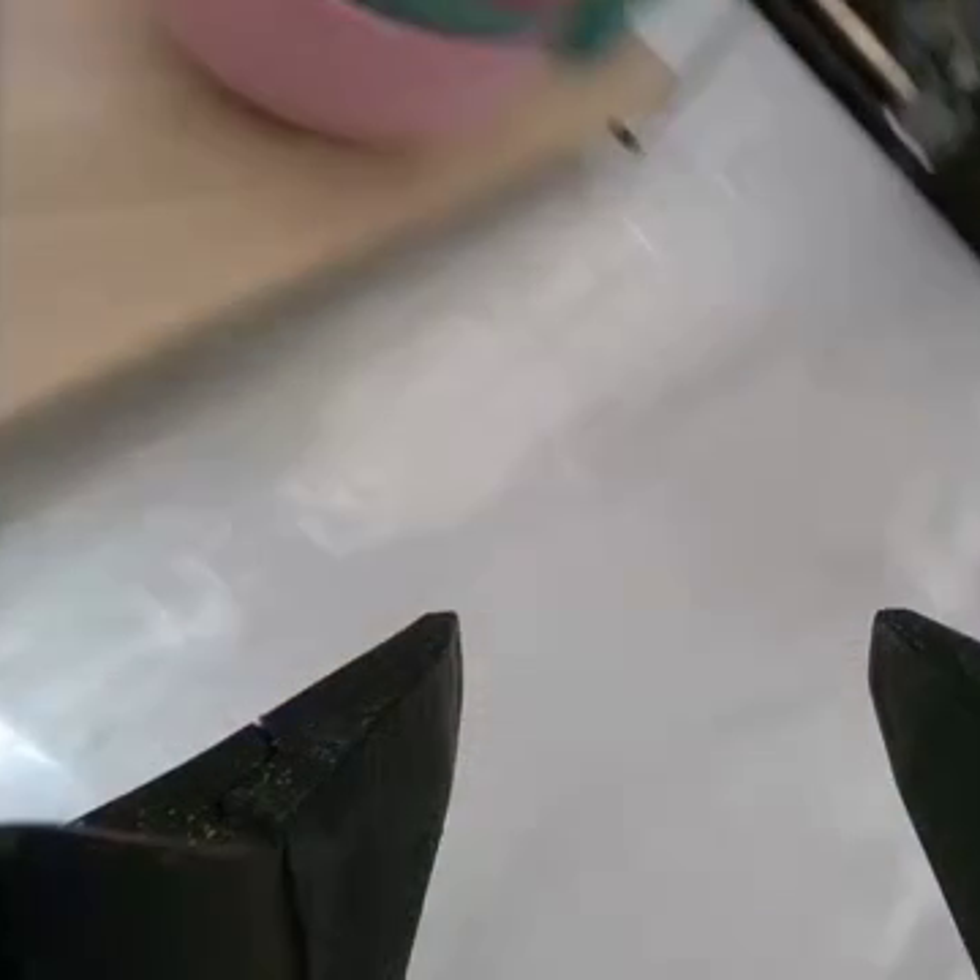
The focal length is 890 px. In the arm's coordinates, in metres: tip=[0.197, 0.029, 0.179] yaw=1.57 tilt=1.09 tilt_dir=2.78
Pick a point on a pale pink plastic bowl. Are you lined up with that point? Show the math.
Pale pink plastic bowl: at (382, 83)
Going straight down, the gripper lands at: (247, 904)
Error right in the picture: about -0.038 m (measured parallel to the ground, though from here the point appears right of the landing spot)
Error up in the picture: about 0.202 m
Picture right, in the arm's axes = (cos(yaw), sin(yaw)) = (cos(1.57), sin(1.57)) = (0.001, 1.000)
Picture up, in the arm's axes = (-sin(yaw), cos(yaw)) = (-1.000, 0.001)
Move = error right * picture right + error up * picture up = -0.038 * (0.001, 1.000) + 0.202 * (-1.000, 0.001) = (-0.202, -0.038) m
Target = tip + move = (0.197, 0.029) + (-0.202, -0.038) = (-0.005, -0.009) m
Length of the move = sqrt((-0.202)^2 + (-0.038)^2) = 0.206 m
Lined up (within 0.02 m)? 0.206 >= 0.02, so no
